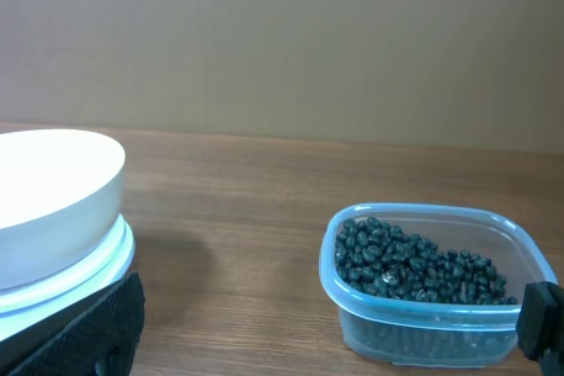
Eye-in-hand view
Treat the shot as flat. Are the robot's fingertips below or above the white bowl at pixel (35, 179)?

below

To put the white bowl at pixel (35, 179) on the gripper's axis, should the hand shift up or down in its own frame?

down

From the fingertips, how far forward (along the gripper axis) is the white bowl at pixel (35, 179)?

approx. 25.1 centimeters

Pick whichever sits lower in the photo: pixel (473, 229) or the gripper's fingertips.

the gripper's fingertips

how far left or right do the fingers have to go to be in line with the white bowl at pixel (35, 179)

left 28.4 centimeters

